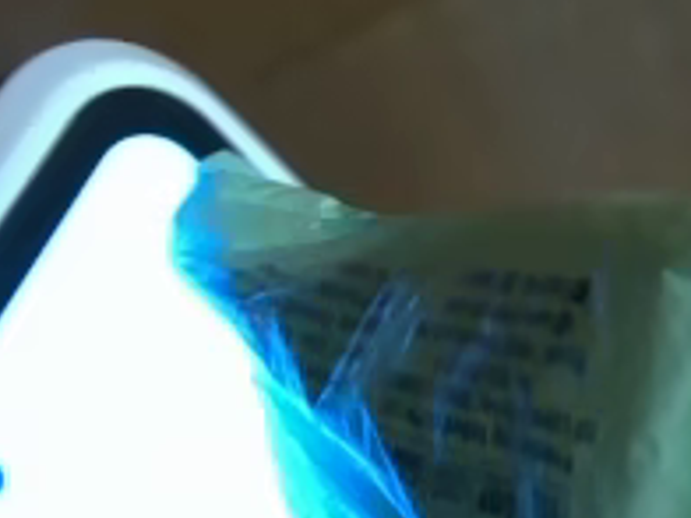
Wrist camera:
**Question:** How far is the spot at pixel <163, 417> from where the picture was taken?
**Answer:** around 5.9 inches

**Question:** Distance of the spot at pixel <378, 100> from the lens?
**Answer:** around 8.9 inches

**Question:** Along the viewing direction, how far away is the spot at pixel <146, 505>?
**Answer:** around 5.7 inches

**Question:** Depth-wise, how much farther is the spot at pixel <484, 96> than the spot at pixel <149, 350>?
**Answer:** around 2.7 inches

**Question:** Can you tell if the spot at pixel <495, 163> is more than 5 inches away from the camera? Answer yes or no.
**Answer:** yes

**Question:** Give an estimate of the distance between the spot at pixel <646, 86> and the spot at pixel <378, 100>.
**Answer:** around 2.0 inches

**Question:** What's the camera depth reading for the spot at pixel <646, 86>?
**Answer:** around 8.1 inches

